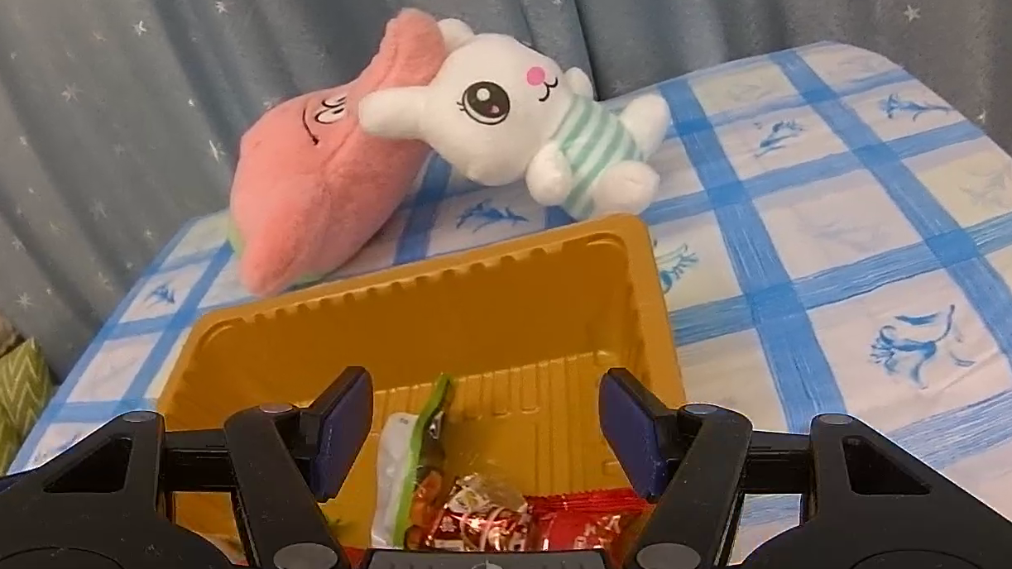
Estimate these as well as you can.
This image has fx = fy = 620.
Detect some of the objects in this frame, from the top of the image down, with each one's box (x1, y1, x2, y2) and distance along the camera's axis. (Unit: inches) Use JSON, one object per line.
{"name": "pink plush toy", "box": [230, 9, 448, 294], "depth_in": 16.2}
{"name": "white bunny plush toy", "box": [357, 19, 669, 219], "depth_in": 14.2}
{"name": "orange plastic bin", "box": [158, 215, 684, 547], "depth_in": 12.3}
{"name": "white green snack bag", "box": [371, 375, 450, 548], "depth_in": 10.1}
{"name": "red snack bag", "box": [424, 474, 530, 552], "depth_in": 9.1}
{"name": "red snack bag", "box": [528, 489, 651, 562], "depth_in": 8.3}

